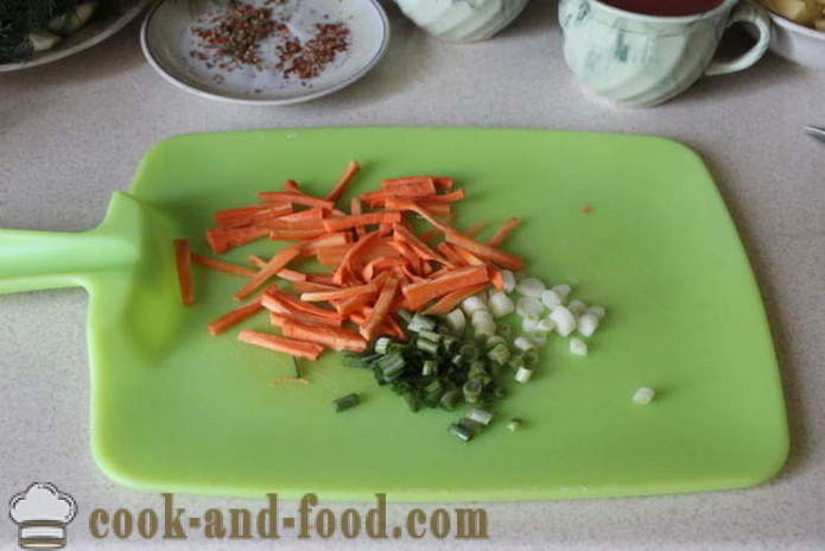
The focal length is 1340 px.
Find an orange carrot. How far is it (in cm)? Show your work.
Position in the image: (321, 335)
Endpoints: (272, 321), (366, 346)
Span in pixels = sqrt((366 - 272)**2 + (346 - 321)**2) = 97 px
Physical span ~ 4.6 cm
Depth = focal length * physical span / span in pixels = 1340 * 4.6 / 97 = 63.5 cm
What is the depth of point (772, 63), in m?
0.82
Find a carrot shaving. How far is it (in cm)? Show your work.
Position in the image: (281, 344)
Endpoints: (238, 334), (323, 350)
Span in pixels = sqrt((323 - 238)**2 + (350 - 334)**2) = 86 px
Physical span ~ 4.1 cm
Depth = focal length * physical span / span in pixels = 1340 * 4.1 / 86 = 63.9 cm
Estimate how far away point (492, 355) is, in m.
0.63
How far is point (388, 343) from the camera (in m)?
0.63
